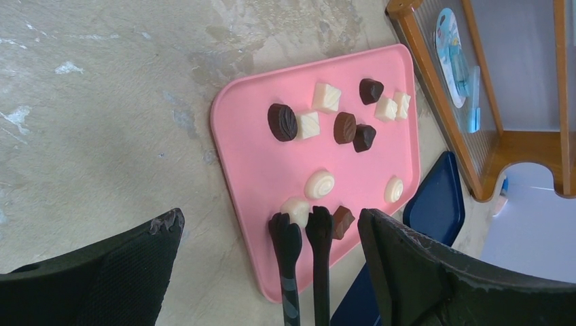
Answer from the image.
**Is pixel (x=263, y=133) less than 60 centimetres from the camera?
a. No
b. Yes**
b

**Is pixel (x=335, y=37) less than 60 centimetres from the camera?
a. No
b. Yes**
b

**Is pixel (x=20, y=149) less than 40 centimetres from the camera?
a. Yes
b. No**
a

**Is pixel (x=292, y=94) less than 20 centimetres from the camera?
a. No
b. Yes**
a

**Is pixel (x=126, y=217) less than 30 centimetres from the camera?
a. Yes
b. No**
a

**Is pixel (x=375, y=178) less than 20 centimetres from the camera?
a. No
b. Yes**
a

